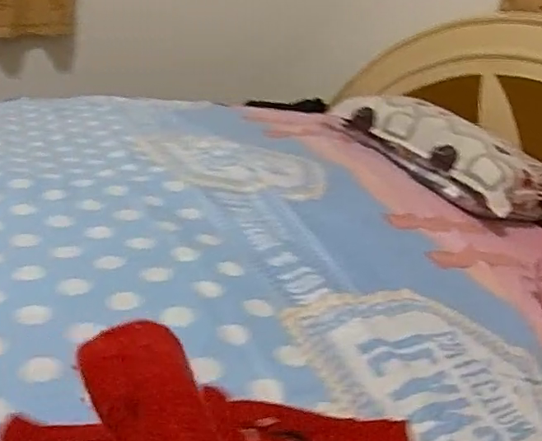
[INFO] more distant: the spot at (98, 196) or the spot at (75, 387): The spot at (98, 196)
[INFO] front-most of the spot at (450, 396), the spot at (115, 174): The spot at (450, 396)
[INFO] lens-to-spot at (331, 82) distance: 202.1 centimetres
